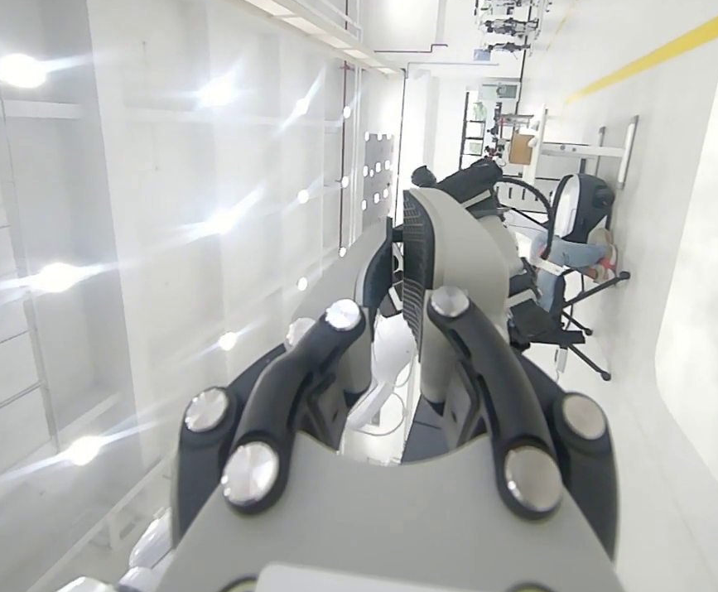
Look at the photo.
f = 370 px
Q: How much distance separates the camera from the spot at pixel (571, 200)? I need it in feet.
A: 7.9 ft from the camera.
Q: How much distance separates the camera from the spot at pixel (606, 87)? I need it in feet.
A: 8.2 ft from the camera.
Q: How much distance separates the camera from the spot at pixel (227, 228)? I need it in feet.
A: 17.5 ft from the camera.
Q: How much distance separates the camera from the spot at pixel (127, 135)? I need it in feet.
A: 13.1 ft from the camera.
Q: How much distance separates the camera from the spot at pixel (428, 8)? I need it in feet.
A: 19.0 ft from the camera.
Q: How much distance separates the camera from the spot at pixel (6, 503)? I need it in feet.
A: 14.3 ft from the camera.
